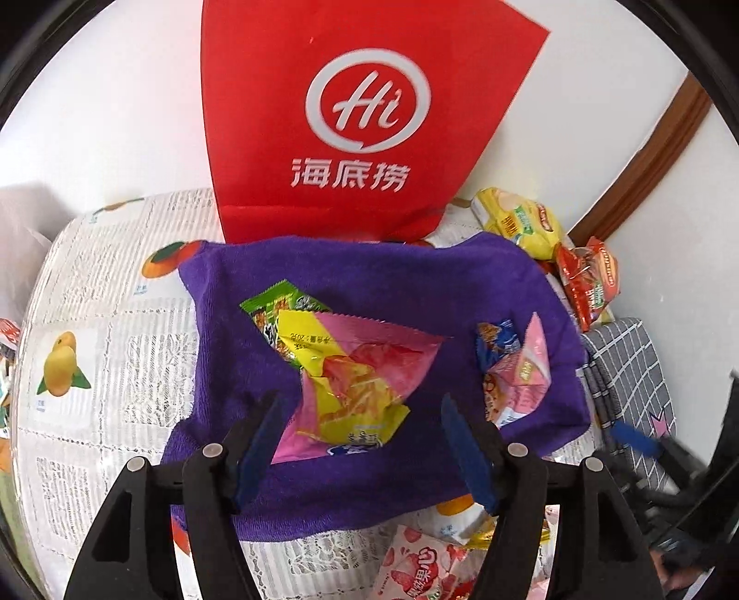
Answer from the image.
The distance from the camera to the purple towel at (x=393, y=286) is 0.257 m.
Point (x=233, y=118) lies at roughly 0.139 m from the camera.
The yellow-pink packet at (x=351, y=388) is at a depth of 0.143 m.
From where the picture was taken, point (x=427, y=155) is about 0.197 m away.
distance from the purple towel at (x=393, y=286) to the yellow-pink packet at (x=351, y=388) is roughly 0.136 m
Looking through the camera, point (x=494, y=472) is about 0.066 m away.
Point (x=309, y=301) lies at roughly 0.172 m from the camera.
